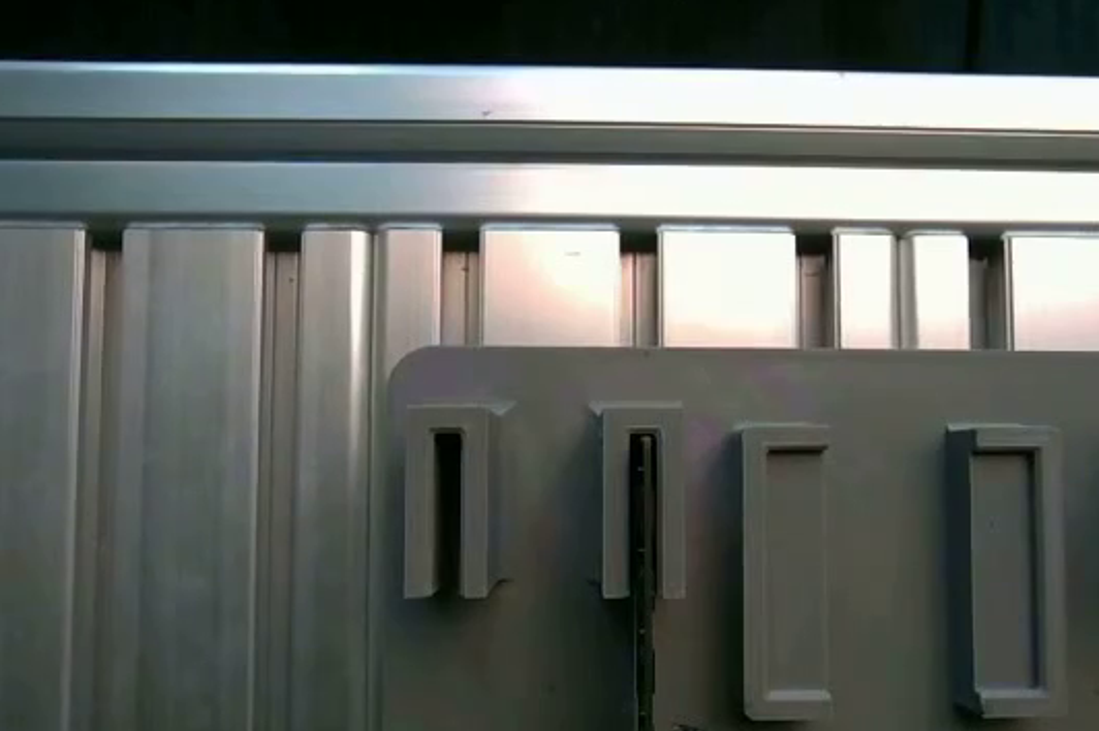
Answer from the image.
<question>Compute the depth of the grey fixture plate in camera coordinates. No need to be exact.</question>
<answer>Depth: 17cm.</answer>
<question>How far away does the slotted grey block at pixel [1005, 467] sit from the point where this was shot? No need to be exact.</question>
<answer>It's 17cm away.</answer>
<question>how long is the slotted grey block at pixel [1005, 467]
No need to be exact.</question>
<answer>I make the slotted grey block at pixel [1005, 467] about 6cm.</answer>
